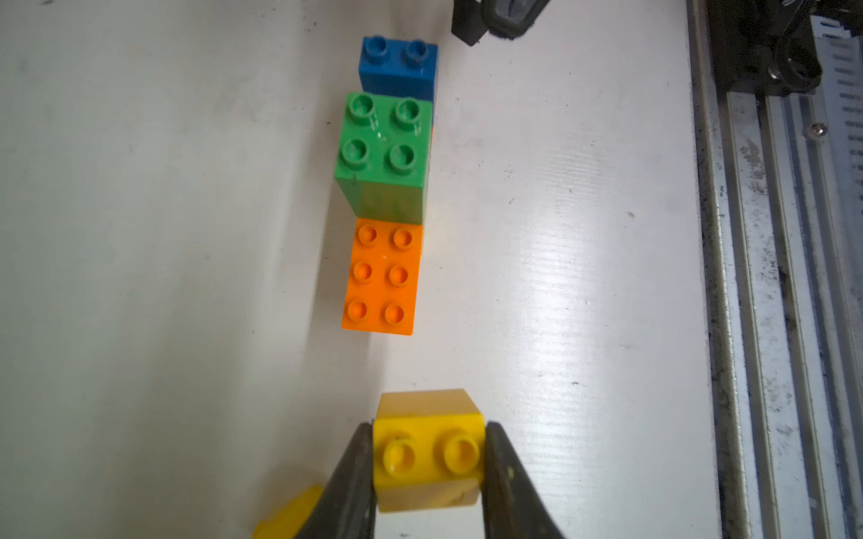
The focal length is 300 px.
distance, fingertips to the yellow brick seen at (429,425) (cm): 1.3
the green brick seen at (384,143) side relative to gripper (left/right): left
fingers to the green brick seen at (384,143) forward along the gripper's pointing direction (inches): 1.8
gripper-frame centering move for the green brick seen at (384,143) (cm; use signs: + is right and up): (-1.5, 7.8)
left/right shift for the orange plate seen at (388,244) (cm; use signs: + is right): -1.9
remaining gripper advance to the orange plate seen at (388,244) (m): 0.061
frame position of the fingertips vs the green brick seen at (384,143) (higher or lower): lower
